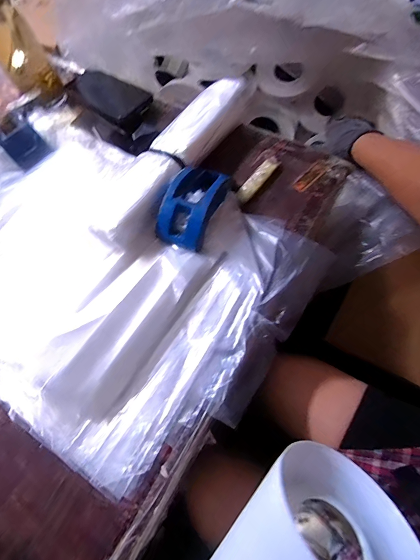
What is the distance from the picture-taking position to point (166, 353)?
1.305ft

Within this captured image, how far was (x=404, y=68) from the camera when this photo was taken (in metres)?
0.461

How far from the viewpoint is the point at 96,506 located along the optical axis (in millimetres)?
349

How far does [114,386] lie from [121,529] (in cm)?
14.4

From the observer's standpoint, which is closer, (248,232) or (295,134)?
(248,232)

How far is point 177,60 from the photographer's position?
66.2 centimetres

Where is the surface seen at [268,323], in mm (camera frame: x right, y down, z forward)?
(72, 53, 397)

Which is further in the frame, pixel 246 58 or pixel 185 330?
pixel 246 58

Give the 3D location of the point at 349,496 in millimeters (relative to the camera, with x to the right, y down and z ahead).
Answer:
(133, 206, 307)

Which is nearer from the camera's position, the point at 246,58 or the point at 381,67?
the point at 381,67

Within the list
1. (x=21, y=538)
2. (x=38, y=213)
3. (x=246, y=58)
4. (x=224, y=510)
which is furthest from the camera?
(x=246, y=58)

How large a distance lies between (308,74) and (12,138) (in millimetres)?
529

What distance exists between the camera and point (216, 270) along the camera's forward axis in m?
0.423

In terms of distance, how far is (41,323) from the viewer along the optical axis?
388 millimetres

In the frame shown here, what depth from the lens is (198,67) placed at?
0.657 meters

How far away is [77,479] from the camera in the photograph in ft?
1.179

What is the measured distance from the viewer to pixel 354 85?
0.574m

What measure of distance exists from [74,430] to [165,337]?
145mm

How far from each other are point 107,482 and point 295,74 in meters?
0.734

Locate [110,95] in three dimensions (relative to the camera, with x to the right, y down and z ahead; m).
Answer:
(-0.195, -0.364, 0.635)

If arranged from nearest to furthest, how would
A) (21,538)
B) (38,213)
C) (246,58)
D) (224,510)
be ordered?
(21,538)
(224,510)
(38,213)
(246,58)

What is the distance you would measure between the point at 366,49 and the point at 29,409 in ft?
2.168

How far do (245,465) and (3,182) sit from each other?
54.7cm
